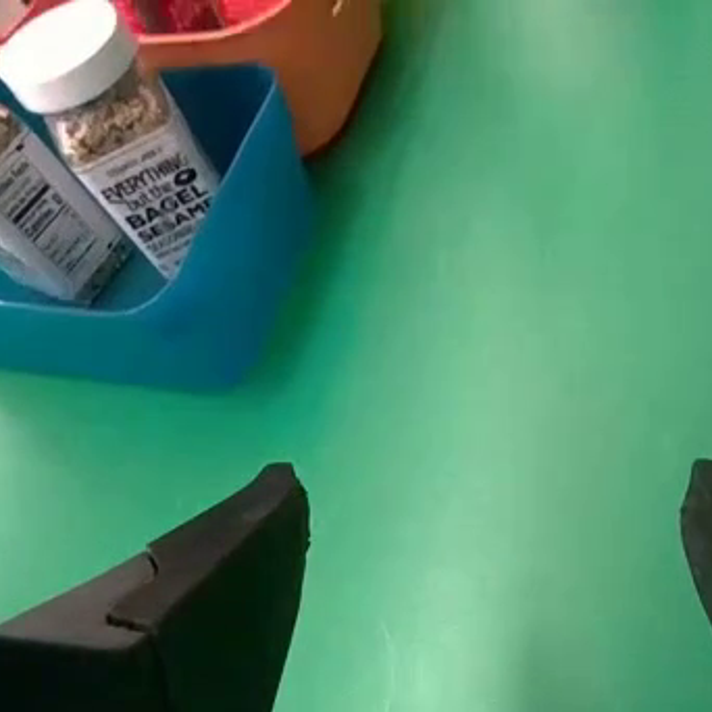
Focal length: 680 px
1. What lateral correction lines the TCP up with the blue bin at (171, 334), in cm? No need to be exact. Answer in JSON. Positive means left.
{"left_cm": 10}
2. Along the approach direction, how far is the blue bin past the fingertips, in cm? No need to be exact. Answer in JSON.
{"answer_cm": 13}
